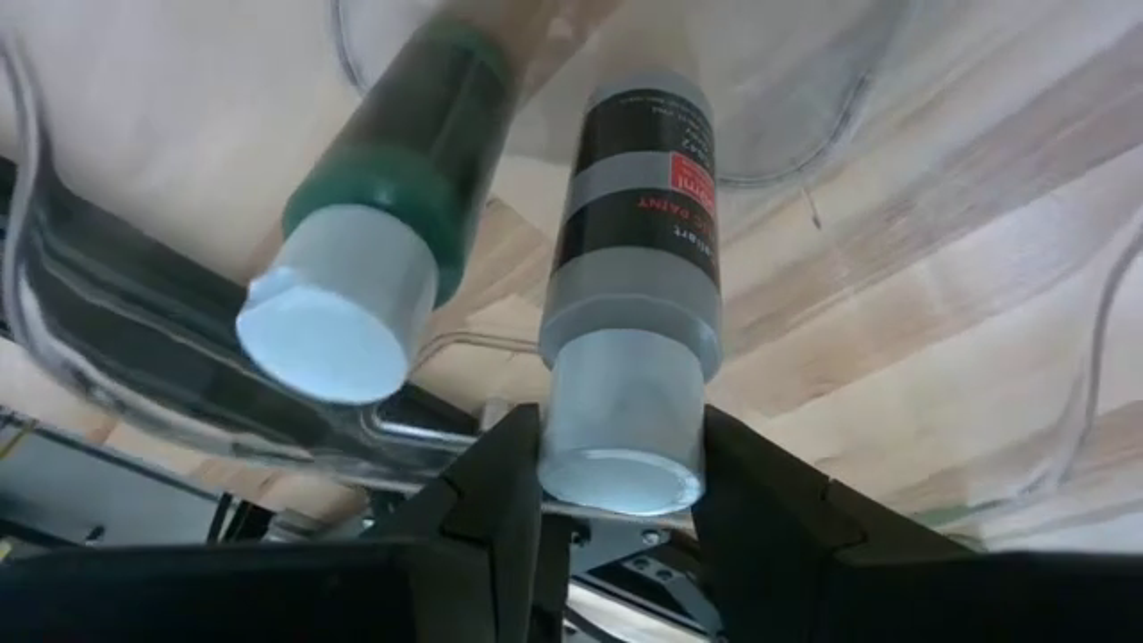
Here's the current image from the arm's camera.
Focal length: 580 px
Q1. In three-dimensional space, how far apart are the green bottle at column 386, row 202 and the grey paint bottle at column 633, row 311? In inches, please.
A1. Just about 1.7 inches.

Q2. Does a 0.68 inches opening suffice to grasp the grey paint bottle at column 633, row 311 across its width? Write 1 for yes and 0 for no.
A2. 0

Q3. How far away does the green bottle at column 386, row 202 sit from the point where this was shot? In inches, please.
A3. 3.7 inches from the camera.

